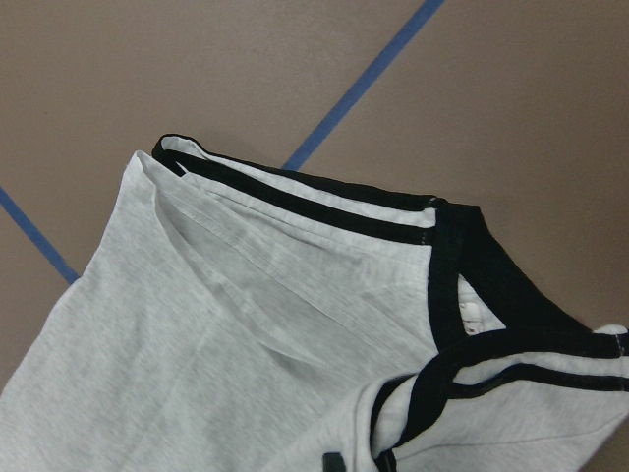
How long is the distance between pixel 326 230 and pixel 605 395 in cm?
17.7

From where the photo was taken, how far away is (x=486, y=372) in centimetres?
23.7

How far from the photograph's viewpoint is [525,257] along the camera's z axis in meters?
0.265

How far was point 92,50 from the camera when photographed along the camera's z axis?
0.353 metres

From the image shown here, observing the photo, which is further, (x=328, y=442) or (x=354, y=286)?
(x=354, y=286)

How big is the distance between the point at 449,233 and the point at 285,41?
173mm

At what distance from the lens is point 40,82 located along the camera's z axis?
14.29 inches

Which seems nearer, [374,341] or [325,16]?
[374,341]

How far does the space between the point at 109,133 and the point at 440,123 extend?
0.791ft

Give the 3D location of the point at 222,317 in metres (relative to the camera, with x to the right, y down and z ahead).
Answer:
(-0.062, 0.055, 0.301)

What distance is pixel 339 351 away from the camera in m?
0.283

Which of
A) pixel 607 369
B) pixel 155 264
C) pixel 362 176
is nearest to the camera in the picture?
pixel 607 369

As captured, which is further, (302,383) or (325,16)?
(325,16)

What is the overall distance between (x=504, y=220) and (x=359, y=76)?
0.431 ft

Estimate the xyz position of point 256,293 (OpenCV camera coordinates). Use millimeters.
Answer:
(-39, 39, 300)

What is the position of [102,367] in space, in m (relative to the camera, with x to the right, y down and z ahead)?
(-0.149, 0.093, 0.317)

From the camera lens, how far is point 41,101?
14.21 inches

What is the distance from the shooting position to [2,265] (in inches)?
13.89

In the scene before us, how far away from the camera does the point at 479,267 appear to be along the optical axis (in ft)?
0.883

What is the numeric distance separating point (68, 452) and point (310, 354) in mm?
188

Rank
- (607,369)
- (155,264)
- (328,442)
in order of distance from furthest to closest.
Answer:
(155,264)
(607,369)
(328,442)

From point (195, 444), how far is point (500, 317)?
8.20 inches

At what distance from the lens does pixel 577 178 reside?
0.263m
